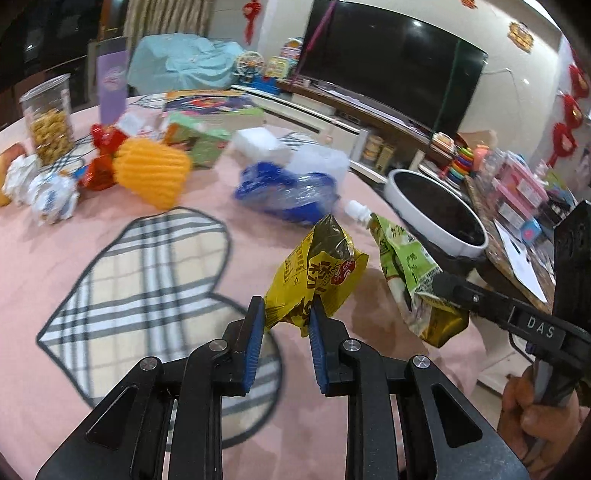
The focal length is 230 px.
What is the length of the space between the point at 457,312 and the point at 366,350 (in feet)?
0.340

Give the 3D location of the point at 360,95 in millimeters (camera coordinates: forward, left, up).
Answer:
(1273, -439, 948)

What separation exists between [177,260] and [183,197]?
0.086 meters

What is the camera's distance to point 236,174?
27.8cm

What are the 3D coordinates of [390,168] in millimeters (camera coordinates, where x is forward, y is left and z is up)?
(1371, -616, 462)

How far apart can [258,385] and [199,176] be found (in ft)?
0.772

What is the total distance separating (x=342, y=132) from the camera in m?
1.303

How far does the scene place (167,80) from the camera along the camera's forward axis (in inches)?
50.15

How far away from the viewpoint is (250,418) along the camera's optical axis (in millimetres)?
106

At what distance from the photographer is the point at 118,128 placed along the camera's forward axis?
0.173m

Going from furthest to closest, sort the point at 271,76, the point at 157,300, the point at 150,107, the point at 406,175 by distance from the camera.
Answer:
1. the point at 271,76
2. the point at 150,107
3. the point at 406,175
4. the point at 157,300

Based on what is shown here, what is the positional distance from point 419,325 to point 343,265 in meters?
0.090

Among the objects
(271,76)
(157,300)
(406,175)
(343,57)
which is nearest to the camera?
(157,300)

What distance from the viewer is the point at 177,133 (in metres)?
0.212

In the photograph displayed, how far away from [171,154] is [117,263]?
4.36 inches

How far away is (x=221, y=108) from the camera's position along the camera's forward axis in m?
0.338

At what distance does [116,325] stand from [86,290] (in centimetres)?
4.6

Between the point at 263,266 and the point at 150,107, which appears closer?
the point at 263,266

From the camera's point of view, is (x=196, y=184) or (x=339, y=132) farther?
(x=339, y=132)

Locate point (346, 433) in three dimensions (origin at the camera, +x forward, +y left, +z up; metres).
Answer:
(0.109, -0.035, -0.124)

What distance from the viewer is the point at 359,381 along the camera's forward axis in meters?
0.061

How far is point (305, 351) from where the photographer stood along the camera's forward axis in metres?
0.147
